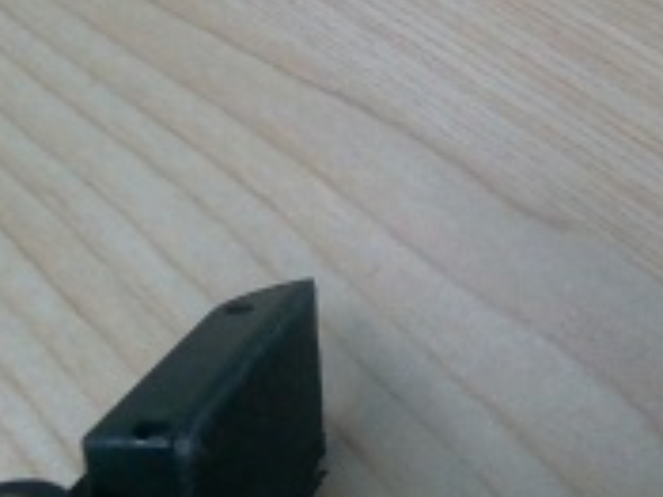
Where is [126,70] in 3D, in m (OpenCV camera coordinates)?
(-0.033, -0.029, 0.150)

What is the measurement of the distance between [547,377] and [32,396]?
0.224 feet

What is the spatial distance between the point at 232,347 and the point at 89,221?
6.4 centimetres

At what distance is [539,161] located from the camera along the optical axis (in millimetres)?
124

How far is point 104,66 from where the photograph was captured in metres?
0.151

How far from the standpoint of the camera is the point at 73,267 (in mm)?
129

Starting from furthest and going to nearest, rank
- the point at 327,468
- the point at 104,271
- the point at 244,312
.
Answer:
the point at 104,271
the point at 327,468
the point at 244,312

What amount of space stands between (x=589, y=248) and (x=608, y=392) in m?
0.022

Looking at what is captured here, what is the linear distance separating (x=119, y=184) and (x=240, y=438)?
0.240 ft

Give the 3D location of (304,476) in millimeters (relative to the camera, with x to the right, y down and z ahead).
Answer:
(-3, 26, 96)

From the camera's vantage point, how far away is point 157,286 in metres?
0.125

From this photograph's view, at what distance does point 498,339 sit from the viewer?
0.109m

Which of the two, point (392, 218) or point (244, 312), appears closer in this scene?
point (244, 312)

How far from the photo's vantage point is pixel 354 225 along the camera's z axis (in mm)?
124

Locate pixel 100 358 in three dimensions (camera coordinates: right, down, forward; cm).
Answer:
(-3.0, 1.5, 12.0)

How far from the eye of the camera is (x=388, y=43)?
143 mm

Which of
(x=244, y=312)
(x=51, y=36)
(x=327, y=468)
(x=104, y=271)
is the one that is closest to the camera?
(x=244, y=312)

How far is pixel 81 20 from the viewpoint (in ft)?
0.520

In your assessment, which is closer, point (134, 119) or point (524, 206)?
point (524, 206)

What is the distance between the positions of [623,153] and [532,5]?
0.036 m

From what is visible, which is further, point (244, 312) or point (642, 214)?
point (642, 214)

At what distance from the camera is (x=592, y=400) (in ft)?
0.334
